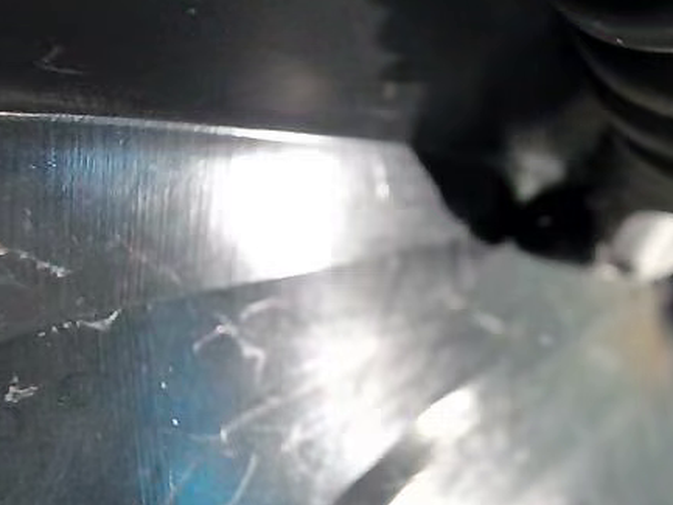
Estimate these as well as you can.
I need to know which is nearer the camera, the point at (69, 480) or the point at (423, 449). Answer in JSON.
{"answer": "point at (69, 480)"}

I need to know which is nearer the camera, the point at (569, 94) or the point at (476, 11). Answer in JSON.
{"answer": "point at (476, 11)"}

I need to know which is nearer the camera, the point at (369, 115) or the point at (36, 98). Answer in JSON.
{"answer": "point at (36, 98)"}

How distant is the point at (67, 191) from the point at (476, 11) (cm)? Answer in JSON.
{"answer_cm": 6.5}

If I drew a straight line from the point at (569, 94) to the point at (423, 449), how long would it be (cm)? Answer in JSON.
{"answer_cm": 7.6}

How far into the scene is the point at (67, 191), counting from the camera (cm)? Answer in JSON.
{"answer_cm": 6.8}

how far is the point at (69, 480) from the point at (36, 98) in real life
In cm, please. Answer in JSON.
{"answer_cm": 5.1}

